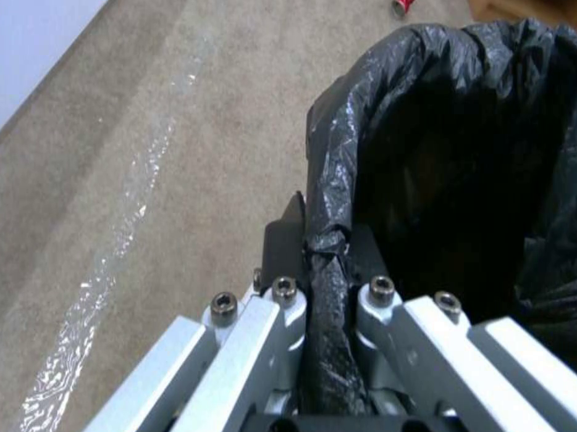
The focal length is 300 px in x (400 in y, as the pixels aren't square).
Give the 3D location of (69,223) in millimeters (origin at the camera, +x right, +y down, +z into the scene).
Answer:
(-361, 9, 491)

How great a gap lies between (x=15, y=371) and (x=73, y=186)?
22.8cm

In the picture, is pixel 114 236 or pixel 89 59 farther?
pixel 89 59

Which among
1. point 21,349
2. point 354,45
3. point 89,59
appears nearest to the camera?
point 21,349

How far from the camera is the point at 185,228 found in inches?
21.26

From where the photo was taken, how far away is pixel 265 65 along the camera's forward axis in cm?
76.6

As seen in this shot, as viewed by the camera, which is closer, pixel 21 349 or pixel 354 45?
pixel 21 349

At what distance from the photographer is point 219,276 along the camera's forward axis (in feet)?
1.709

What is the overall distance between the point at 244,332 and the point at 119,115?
2.092 ft

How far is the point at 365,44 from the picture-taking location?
919mm

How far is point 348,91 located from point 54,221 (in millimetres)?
540

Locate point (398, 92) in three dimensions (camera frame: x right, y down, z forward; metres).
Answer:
(0.058, -0.049, 0.159)

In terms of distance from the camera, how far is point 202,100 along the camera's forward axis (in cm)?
66.8

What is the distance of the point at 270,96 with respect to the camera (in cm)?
72.5

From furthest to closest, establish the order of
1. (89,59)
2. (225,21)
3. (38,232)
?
(225,21), (89,59), (38,232)

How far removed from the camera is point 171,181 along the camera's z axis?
57.0 cm

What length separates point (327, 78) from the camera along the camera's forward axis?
0.807m

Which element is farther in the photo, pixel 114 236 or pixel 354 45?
pixel 354 45

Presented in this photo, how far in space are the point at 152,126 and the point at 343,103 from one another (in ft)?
1.861

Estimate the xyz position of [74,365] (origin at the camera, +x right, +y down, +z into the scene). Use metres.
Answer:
(-0.302, 0.158, 0.418)

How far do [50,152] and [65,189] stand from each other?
0.228 ft

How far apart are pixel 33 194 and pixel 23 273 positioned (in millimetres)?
107

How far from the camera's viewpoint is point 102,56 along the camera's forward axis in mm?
644
